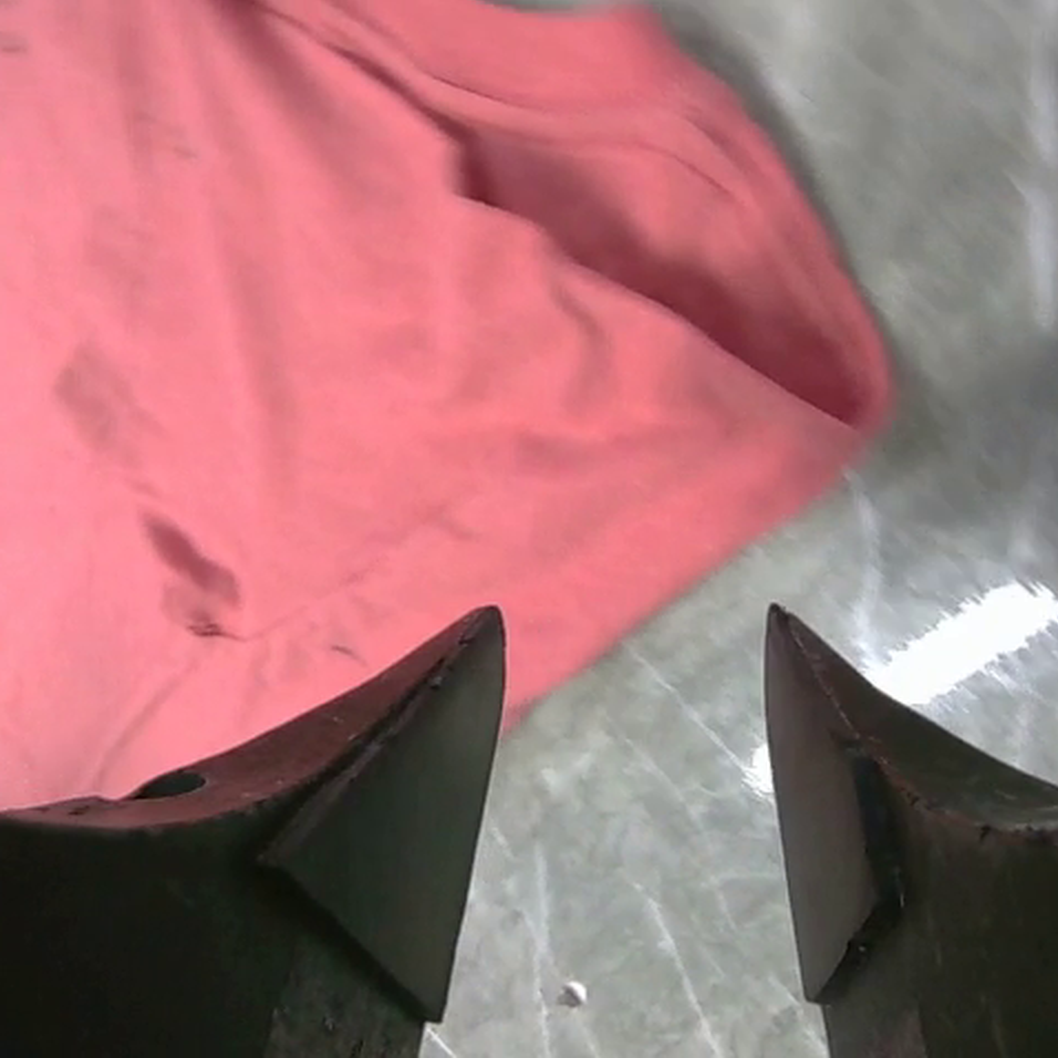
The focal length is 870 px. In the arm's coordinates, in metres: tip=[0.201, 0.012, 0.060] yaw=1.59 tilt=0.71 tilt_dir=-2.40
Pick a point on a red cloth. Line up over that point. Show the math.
Red cloth: at (366, 317)
Going straight down, the gripper lands at: (756, 532)
Offset right in the picture ≈ -0.109 m
Offset up in the picture ≈ 0.040 m
Picture right, in the arm's axes = (cos(yaw), sin(yaw)) = (cos(1.59), sin(1.59)) = (-0.019, 1.000)
Picture up, in the arm's axes = (-sin(yaw), cos(yaw)) = (-1.000, -0.019)
Move = offset right × picture right + offset up × picture up = -0.109 × (-0.019, 1.000) + 0.040 × (-1.000, -0.019) = (-0.038, -0.110) m
New position = tip + move = (0.201, 0.012) + (-0.038, -0.110) = (0.163, -0.098) m
Length of the move = √((-0.038)² + (-0.110)²) = 0.116 m
Lined up to begin with (within 0.02 m)? 0.116 ≥ 0.02, so no
